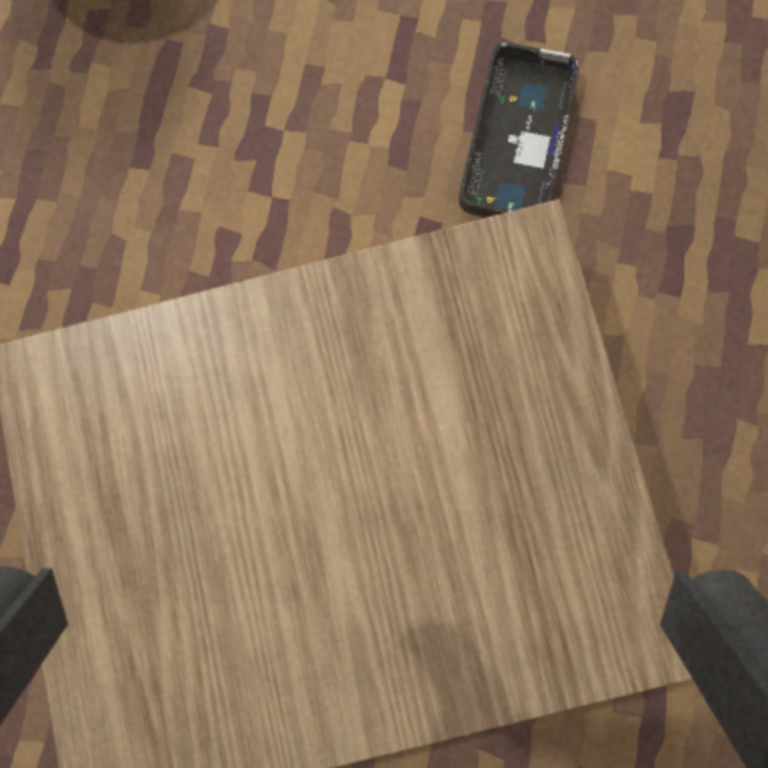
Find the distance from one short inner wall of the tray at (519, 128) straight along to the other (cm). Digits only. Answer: 8.3
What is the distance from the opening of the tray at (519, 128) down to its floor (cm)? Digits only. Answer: 0.8
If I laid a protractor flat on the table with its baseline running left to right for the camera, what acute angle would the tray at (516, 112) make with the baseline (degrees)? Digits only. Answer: 77
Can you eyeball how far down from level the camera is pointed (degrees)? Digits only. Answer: 83
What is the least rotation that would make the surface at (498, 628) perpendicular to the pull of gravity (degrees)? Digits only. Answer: 0
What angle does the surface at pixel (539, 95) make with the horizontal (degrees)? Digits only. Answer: 0
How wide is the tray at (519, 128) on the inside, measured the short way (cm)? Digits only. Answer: 4.0
